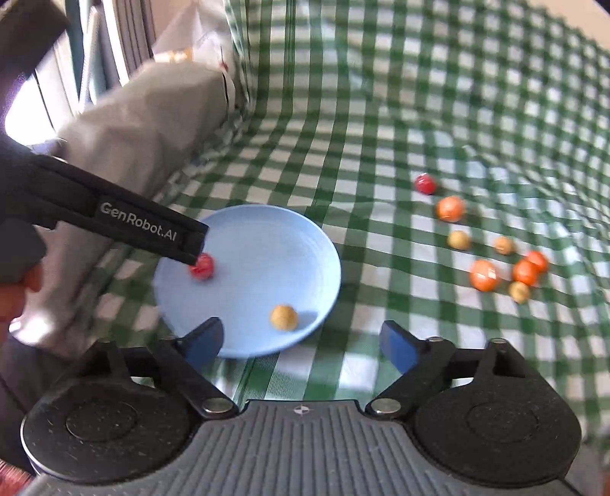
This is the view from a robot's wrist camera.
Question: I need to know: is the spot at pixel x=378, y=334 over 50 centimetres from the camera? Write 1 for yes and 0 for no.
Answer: 0

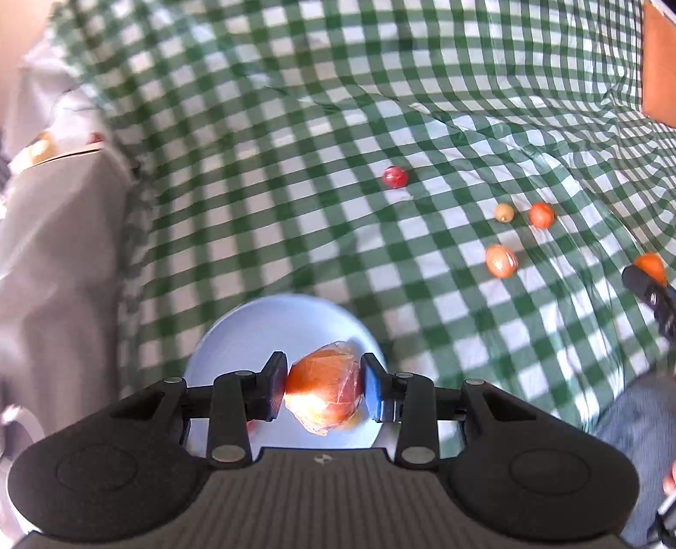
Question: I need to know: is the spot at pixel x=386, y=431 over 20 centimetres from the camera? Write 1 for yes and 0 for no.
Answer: 1

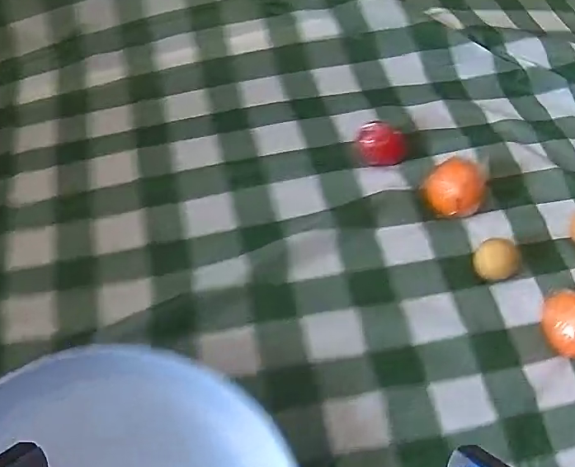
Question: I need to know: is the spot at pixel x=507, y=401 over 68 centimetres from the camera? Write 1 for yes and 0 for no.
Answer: 0

